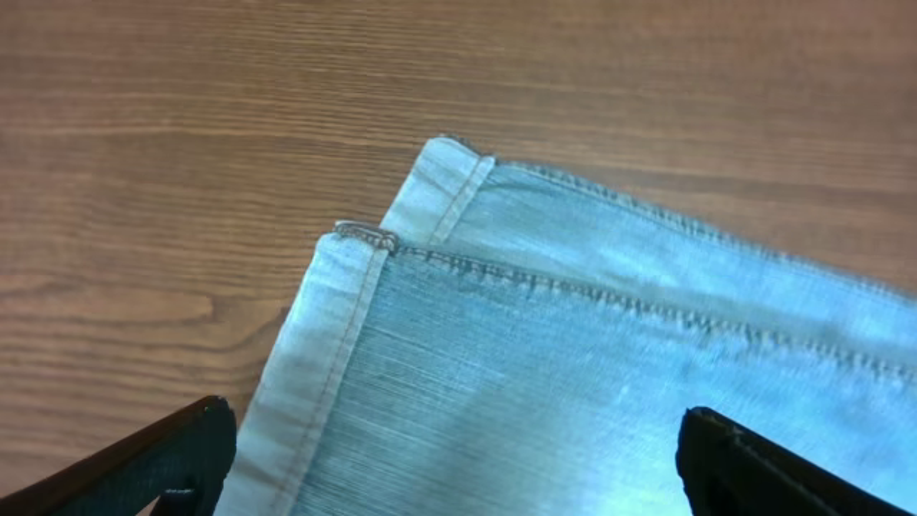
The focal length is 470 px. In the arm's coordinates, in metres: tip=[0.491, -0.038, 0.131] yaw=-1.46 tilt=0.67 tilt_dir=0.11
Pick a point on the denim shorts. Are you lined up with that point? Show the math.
Denim shorts: pixel (517, 324)
Going straight down, the gripper lands at: (455, 386)
Offset right in the image ≈ 0.031 m
Offset up in the image ≈ 0.030 m
Image right, in the arm's axes = (cos(yaw), sin(yaw)) = (cos(-1.46), sin(-1.46)) = (0.111, -0.994)
Image up, in the arm's axes = (-sin(yaw), cos(yaw)) = (0.994, 0.111)
Move = offset right * image right + offset up * image up = 0.031 * (0.111, -0.994) + 0.030 * (0.994, 0.111) = (0.033, -0.027) m
Target = tip + move = (0.491, -0.038) + (0.033, -0.027) = (0.524, -0.065) m
Length of the move = sqrt(0.033^2 + (-0.027)^2) = 0.043 m
Lined up (within 0.02 m)? 0.043 >= 0.02, so no
